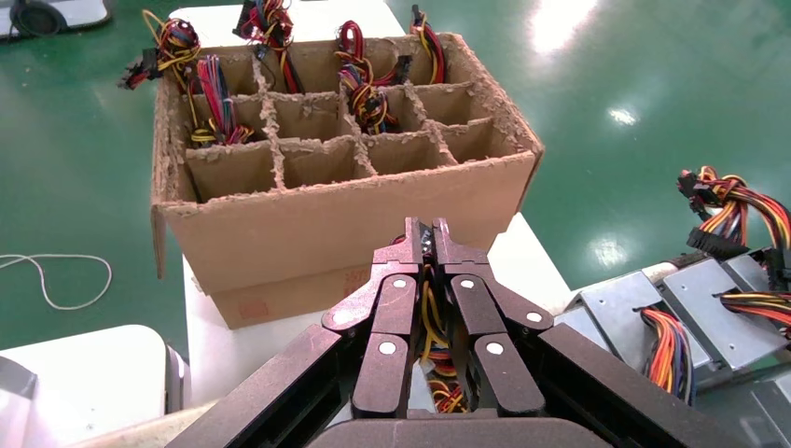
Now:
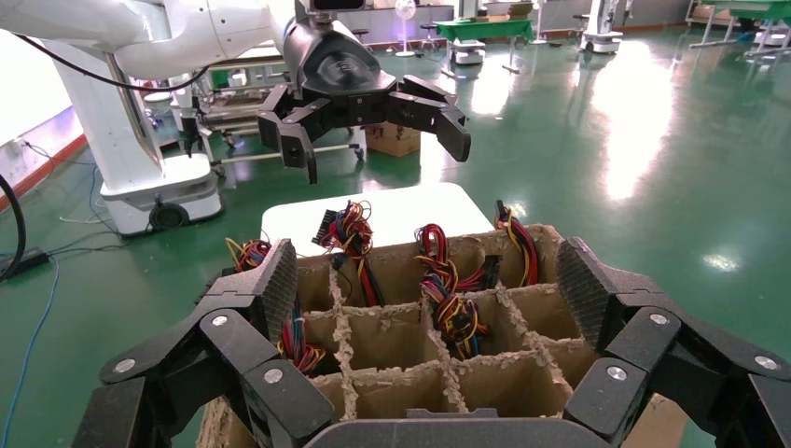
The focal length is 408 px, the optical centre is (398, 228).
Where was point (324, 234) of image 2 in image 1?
[245, 22]
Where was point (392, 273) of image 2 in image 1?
[313, 69]
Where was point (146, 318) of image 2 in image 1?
[42, 138]
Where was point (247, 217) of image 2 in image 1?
[144, 28]
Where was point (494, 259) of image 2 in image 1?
[405, 59]
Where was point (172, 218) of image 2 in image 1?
[43, 22]
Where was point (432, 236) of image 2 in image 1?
[350, 34]
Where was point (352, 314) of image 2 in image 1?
[276, 98]
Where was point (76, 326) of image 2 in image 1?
out of view
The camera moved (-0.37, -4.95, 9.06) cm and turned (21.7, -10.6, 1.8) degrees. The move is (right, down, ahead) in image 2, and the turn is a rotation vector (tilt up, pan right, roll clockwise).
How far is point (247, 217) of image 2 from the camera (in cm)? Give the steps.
Match in image 1: (144, 28)
Lens distortion: small
With the camera's turn undone = (144, 28) rotated by (-21.7, 10.6, -1.8) degrees = (254, 211)
Shift in x = 254 - 247 = 7 px, too small to triangulate
Depth ≈ 253.5 cm
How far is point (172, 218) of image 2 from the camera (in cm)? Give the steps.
Match in image 1: (43, 22)
Lens distortion: small
With the camera's turn undone = (43, 22) rotated by (-21.7, 10.6, -1.8) degrees = (180, 212)
Shift in x = 180 - 172 = 8 px, too small to triangulate
Depth ≈ 237.7 cm
